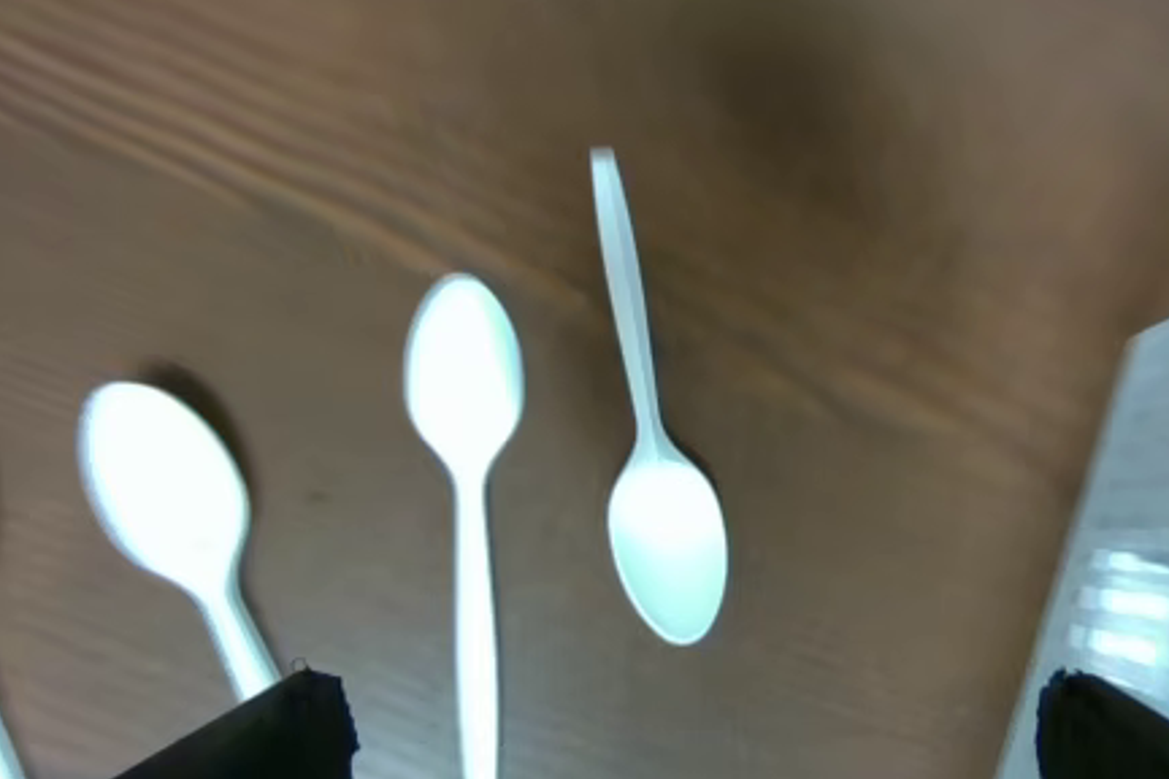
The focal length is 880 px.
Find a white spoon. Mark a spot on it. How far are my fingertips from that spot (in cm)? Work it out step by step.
Where the fingertips would meet: pixel (677, 720), depth ≈ 9.5 cm
White spoon: pixel (166, 485), depth ≈ 27.0 cm
Forward = object depth - fingertip depth = 27.0 - 9.5 = 17.5 cm
Right of the fingertips ≈ -15.9 cm
Down from the fingertips ≈ -1.0 cm
Distance = √(forward² + right² + down²) = √(17.5² + (-15.9)² + (-1.0)²) = 23.7 cm
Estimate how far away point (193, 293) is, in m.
0.285
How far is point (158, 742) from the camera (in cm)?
26.8
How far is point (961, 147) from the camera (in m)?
0.331
